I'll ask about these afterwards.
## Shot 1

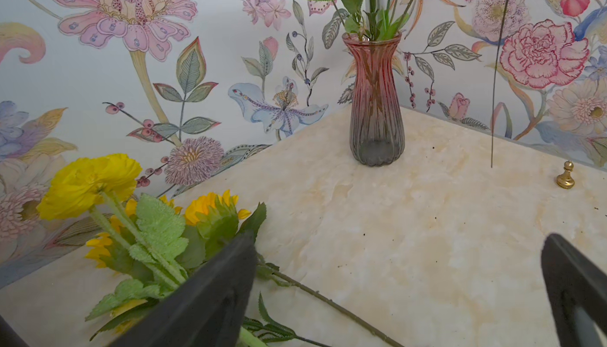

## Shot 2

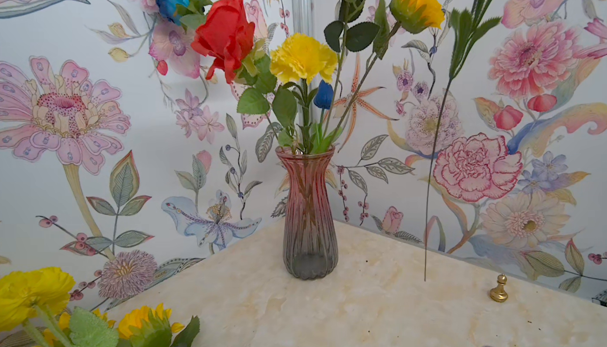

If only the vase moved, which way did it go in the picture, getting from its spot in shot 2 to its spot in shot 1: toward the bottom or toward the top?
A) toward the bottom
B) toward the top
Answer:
B
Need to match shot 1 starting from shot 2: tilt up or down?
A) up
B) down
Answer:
B
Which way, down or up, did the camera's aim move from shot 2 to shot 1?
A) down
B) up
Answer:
A
